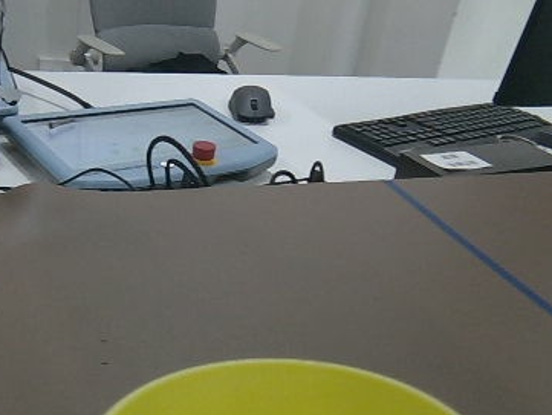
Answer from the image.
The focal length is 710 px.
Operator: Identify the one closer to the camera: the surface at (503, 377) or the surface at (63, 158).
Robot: the surface at (503, 377)
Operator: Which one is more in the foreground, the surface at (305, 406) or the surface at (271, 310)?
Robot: the surface at (305, 406)
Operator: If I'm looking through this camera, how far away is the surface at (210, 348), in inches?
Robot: approximately 16.3 inches
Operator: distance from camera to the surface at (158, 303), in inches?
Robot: approximately 17.6 inches
